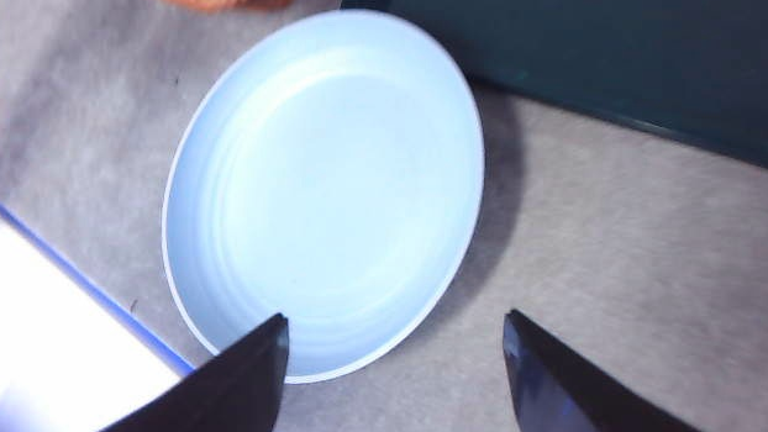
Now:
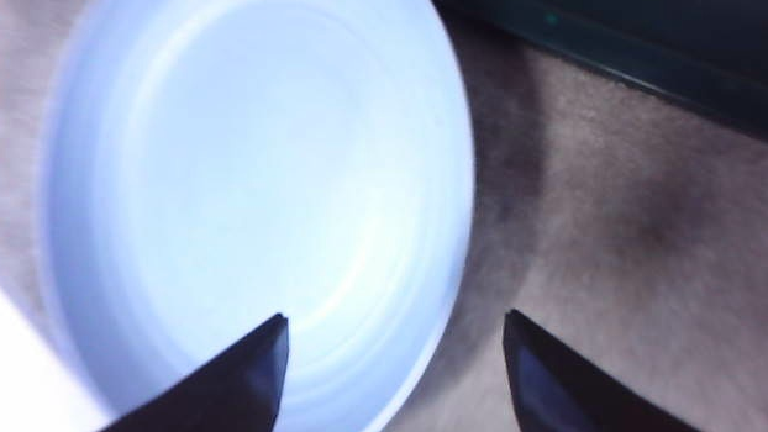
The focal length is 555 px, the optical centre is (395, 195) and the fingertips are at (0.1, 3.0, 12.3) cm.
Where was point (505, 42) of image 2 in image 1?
[497, 91]
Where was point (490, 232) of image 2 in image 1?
[491, 203]
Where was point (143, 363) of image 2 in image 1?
[235, 324]
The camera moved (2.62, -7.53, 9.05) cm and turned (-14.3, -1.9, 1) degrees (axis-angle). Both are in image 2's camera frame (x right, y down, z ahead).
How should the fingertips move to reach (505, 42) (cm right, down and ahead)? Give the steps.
Same point in image 1: (497, 91)
Lens distortion: small
Corrected for the turn = (497, 91) rotated by (14.3, 1.9, -1) degrees = (522, -66)
Disparity in y = -66 - 42 = -108 px
Pixels from centre = -66 - 195 = -261 px
Depth = (focal length × move down - pixels from centre × move ahead) / disparity = (555 × (-7.53) - (-261) × 9.05) / (-108) = (-4179.15 - (-2362.05)) / (-108) = -1817.1 / (-108) = 16.8 cm
Right of the camera = (x - centre x) × depth / focal length = (505 - 395) × 16.8 / 555 = 3.3 cm
Down from the camera = (y - centre y) × depth / focal length = (42 - 195) × 16.8 / 555 = -4.6 cm
Offset = (right, down, depth) - fingertips = (3.3, -4.6, 16.8) - (0.1, 3.0, 12.3) = (3.2, -7.6, 4.5) cm
If I closed now, would that point be between the fingertips? no
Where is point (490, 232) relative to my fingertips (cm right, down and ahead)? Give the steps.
Same point in image 1: (491, 203)
Lens distortion: small
Corrected for the turn = (491, 203) rotated by (14.3, 1.9, -1) degrees = (512, 60)
Disparity in y = 60 - 232 = -172 px
Pixels from centre = 60 - 195 = -135 px
Depth = (focal length × move down - pixels from centre × move ahead) / disparity = (555 × (-7.53) - (-135) × 9.05) / (-172) = (-4179.15 - (-1221.75)) / (-172) = -2957.4 / (-172) = 17.2 cm
Right of the camera = (x - centre x) × depth / focal length = (490 - 395) × 17.2 / 555 = 2.9 cm
Down from the camera = (y - centre y) × depth / focal length = (232 - 195) × 17.2 / 555 = 1.1 cm
Offset = (right, down, depth) - fingertips = (2.9, 1.1, 17.2) - (0.1, 3.0, 12.3) = (2.8, -1.9, 4.9) cm
If I closed now, would that point be between the fingertips? no
